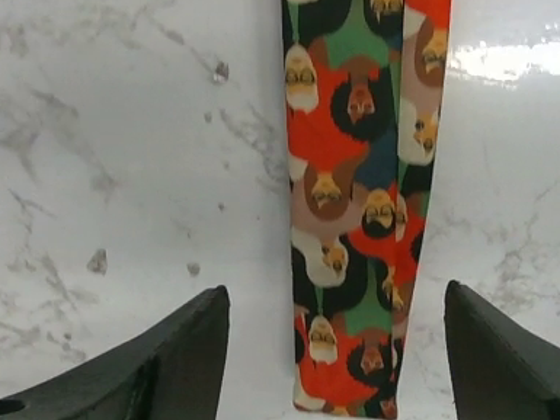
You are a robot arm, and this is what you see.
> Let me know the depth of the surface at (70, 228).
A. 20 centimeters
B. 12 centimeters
A
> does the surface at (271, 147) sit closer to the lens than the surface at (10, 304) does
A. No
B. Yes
B
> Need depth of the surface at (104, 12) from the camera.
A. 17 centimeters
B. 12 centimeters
A
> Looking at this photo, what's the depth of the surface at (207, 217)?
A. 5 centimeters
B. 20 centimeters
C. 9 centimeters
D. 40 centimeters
B
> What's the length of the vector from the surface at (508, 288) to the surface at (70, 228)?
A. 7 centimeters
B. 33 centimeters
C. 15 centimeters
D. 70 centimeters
C
